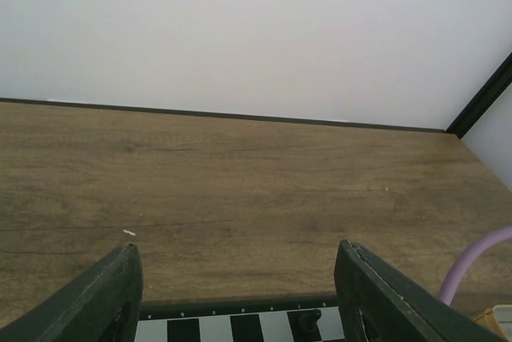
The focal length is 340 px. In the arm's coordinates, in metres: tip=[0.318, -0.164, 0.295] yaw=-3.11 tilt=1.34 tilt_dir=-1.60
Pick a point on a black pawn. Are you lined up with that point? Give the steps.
Black pawn: at (308, 319)
Going straight down, the gripper lands: below the image
Gap right in the image ≈ 0.140 m
Gap up in the image ≈ 0.107 m
Image right, in the arm's axes = (cos(yaw), sin(yaw)) = (cos(-3.11), sin(-3.11)) = (-1.000, -0.032)
Image up, in the arm's axes = (-sin(yaw), cos(yaw)) = (0.032, -1.000)
Move = gap right × image right + gap up × image up = 0.140 × (-1.000, -0.032) + 0.107 × (0.032, -1.000) = (-0.137, -0.111) m
Goal = tip + move = (0.318, -0.164) + (-0.137, -0.111) = (0.181, -0.275) m
Distance to move = √((-0.137)² + (-0.111)²) = 0.176 m
Lined up (within 0.02 m)? 0.176 ≥ 0.02, so no
